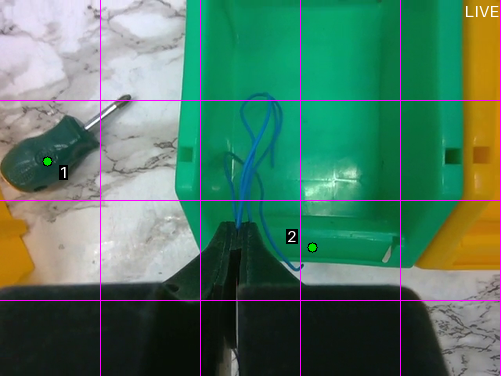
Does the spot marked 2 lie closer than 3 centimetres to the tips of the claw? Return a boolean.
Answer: False
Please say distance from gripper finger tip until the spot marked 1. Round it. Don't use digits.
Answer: Fourteen centimetres.
